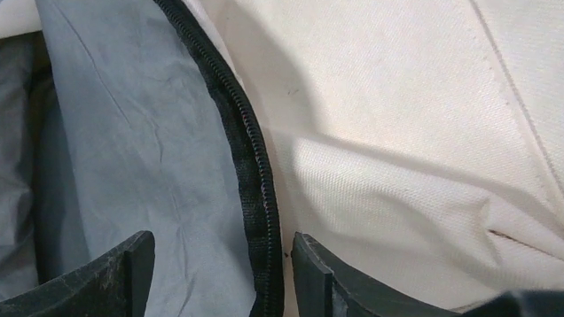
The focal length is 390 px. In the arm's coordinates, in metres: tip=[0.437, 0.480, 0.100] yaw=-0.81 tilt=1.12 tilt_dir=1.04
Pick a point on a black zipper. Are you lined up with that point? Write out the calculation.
Black zipper: at (259, 185)
Where the gripper would land, going straight down: (242, 242)
Gap right in the image: about 0.016 m
Gap up in the image: about 0.019 m
Image right, in the arm's axes = (cos(yaw), sin(yaw)) = (cos(-0.81), sin(-0.81)) = (0.689, -0.724)
Image up, in the arm's axes = (-sin(yaw), cos(yaw)) = (0.724, 0.689)
Move = gap right * image right + gap up * image up = 0.016 * (0.689, -0.724) + 0.019 * (0.724, 0.689) = (0.025, 0.002) m
Target = tip + move = (0.437, 0.480) + (0.025, 0.002) = (0.462, 0.482) m
Distance to move = sqrt(0.025^2 + 0.002^2) = 0.025 m
Lined up (within 0.02 m)? 0.025 >= 0.02, so no
